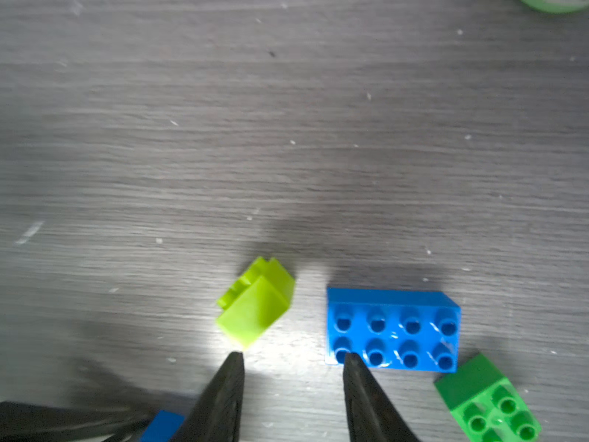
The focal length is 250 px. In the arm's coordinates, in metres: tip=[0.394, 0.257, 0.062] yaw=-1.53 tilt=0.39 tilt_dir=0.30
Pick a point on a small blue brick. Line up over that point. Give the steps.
Small blue brick: at (397, 327)
Going straight down, the gripper lands at: (311, 309)
Gap right in the image ≈ 0.043 m
Gap up in the image ≈ 0.001 m
Image right, in the arm's axes = (cos(yaw), sin(yaw)) = (cos(-1.53), sin(-1.53)) = (0.041, -0.999)
Image up, in the arm's axes = (-sin(yaw), cos(yaw)) = (0.999, 0.041)
Move = gap right · image right + gap up · image up = 0.043 · (0.041, -0.999) + 0.001 · (0.999, 0.041) = (0.003, -0.043) m
New position = tip + move = (0.394, 0.257) + (0.003, -0.043) = (0.397, 0.214) m
Length of the move = √(0.003² + (-0.043)²) = 0.043 m
Lined up before the move (within 0.02 m)? 0.043 ≥ 0.02, so no
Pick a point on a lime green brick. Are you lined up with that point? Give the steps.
Lime green brick: at (257, 298)
Going straight down, the gripper lands at: (311, 309)
Gap right in the image ≈ -0.023 m
Gap up in the image ≈ 0.015 m
Image right, in the arm's axes = (cos(yaw), sin(yaw)) = (cos(-1.53), sin(-1.53)) = (0.041, -0.999)
Image up, in the arm's axes = (-sin(yaw), cos(yaw)) = (0.999, 0.041)
Move = gap right · image right + gap up · image up = -0.023 · (0.041, -0.999) + 0.015 · (0.999, 0.041) = (0.014, 0.024) m
New position = tip + move = (0.394, 0.257) + (0.014, 0.024) = (0.408, 0.281) m
Length of the move = √(0.014² + 0.024²) = 0.028 m
Lined up (within 0.02 m)? 0.028 ≥ 0.02, so no
